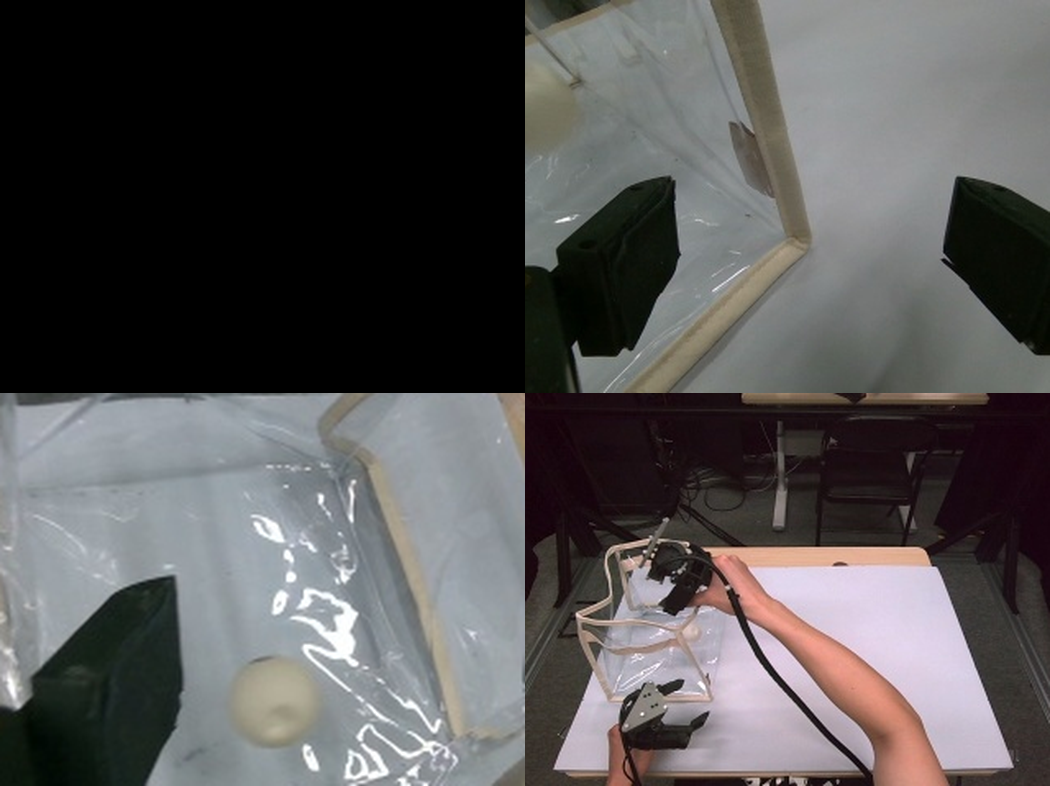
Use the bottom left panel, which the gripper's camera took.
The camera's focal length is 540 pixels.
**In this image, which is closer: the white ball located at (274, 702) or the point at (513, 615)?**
The white ball located at (274, 702)

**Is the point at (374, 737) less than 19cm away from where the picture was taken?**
No

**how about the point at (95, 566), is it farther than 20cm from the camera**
Yes

